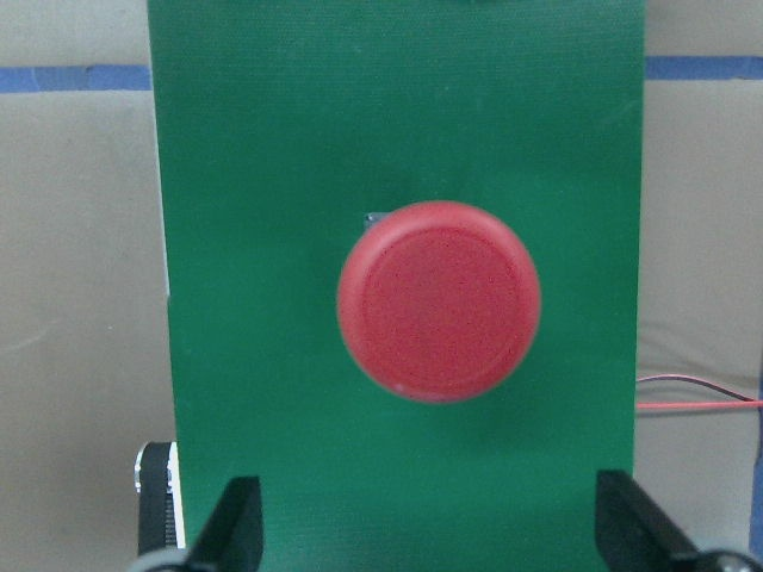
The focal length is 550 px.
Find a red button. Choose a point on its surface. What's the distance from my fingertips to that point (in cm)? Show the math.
Where the fingertips would meet: at (424, 485), depth ≈ 16.0 cm
Red button: at (441, 291), depth ≈ 13.6 cm
Ahead = object depth − fingertip depth = 13.6 − 16.0 = -2.4 cm
Right of the fingertips ≈ 0.2 cm
Down from the fingertips ≈ -5.6 cm
Total distance = √(ahead² + right² + down²) = √((-2.4)² + 0.2² + (-5.6)²) = 6.1 cm
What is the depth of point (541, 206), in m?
0.171
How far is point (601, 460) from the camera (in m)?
0.180
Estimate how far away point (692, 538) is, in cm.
26.5
